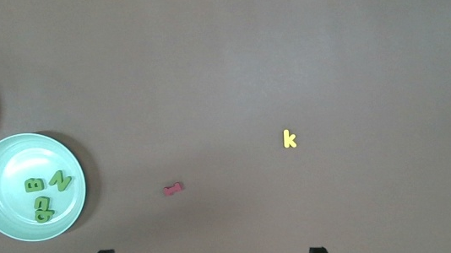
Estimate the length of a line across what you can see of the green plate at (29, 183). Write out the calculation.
True size ≈ 19.7 cm
Edge pixels: (30, 133), (30, 240)
Size in the image = 240 - 133 = 107 px
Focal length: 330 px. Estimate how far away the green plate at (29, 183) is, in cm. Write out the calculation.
Depth = focal length × true size / size in the image = 330 × 19.7 / 107 = 60.8 cm
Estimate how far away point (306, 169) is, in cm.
61.3
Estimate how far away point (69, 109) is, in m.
0.599
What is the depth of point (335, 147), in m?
0.610
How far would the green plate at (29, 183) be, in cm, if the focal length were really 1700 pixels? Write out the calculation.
Depth = focal length × true size / size in the image = 1700 × 19.7 / 107 = 313.0 cm
